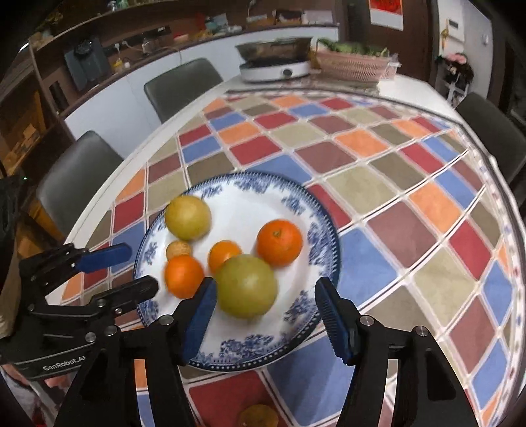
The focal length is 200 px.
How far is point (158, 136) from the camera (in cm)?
42.5
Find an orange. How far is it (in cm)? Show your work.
Location: (280, 240)
Opposite edges: (261, 228), (297, 257)
Apparent span = √((297 − 261)² + (257 − 228)²) = 46 px
Real span ≈ 3.9 cm
Distance = focal length × real span ÷ apparent span = 200 × 3.9 ÷ 46 = 17.0 cm
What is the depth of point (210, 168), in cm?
28.9
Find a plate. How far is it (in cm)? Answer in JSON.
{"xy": [243, 200], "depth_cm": 23.0}
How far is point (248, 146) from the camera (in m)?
0.307
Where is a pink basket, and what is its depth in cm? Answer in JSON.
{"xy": [351, 67], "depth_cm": 37.7}
